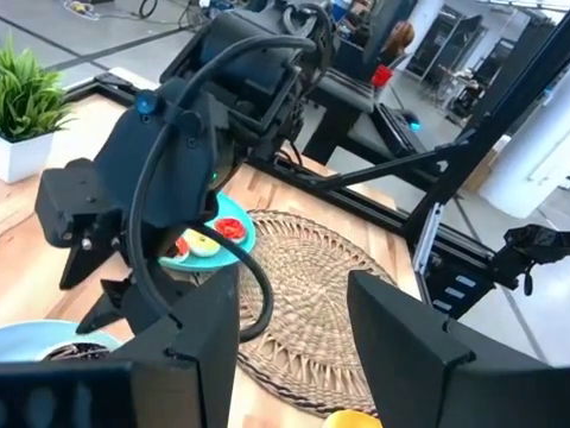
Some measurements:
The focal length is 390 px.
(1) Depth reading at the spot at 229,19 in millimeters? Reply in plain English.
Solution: The spot at 229,19 has a depth from the camera of 221 mm.
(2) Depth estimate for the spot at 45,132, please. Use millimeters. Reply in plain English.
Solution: The z-distance from the camera to the spot at 45,132 is 465 mm.
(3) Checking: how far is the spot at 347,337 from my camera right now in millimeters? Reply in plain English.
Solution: From the viewpoint of this photo, the spot at 347,337 is 484 mm away.
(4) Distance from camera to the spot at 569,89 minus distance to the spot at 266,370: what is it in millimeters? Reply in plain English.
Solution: The depth of the spot at 569,89 minus the depth of the spot at 266,370 comes out to 2912 mm.
